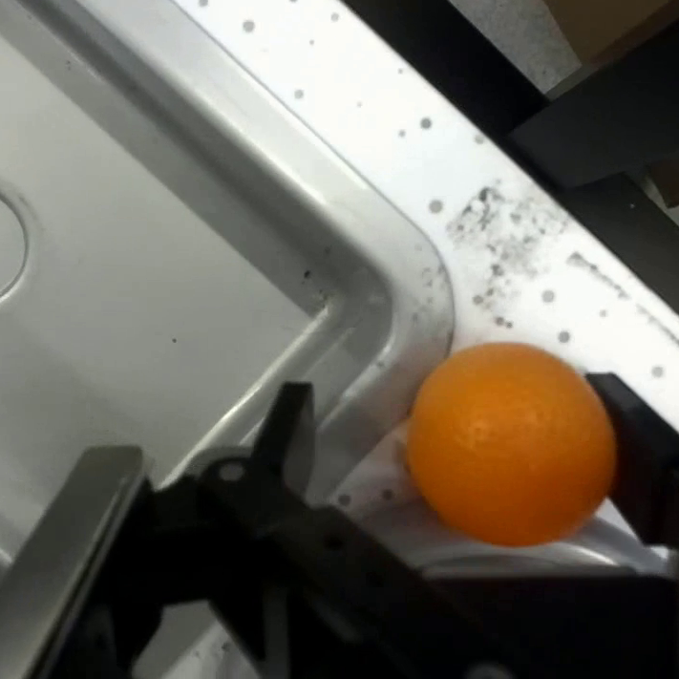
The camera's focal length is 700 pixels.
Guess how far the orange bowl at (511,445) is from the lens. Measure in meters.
0.136 meters.
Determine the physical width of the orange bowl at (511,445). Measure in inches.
1.6 inches.
